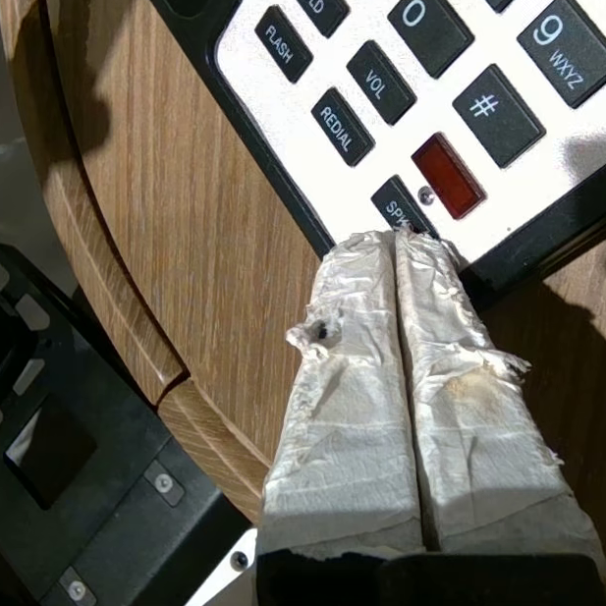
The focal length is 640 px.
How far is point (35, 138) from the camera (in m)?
0.242
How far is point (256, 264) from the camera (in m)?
0.188
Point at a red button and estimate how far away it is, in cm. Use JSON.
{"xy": [435, 158], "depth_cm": 13.3}
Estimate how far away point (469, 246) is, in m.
0.132
